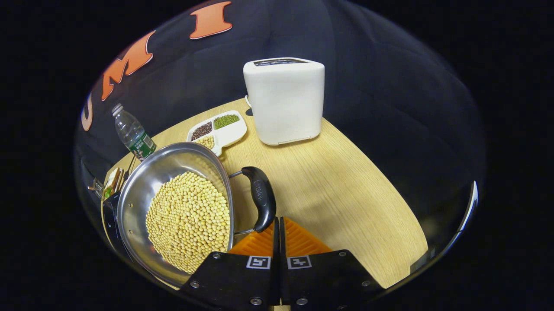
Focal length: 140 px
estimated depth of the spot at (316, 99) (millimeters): 175
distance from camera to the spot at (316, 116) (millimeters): 199
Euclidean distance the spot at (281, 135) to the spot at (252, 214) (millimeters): 141
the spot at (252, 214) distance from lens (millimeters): 168
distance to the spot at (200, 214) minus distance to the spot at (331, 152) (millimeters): -56
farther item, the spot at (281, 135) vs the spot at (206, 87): spot at (206, 87)
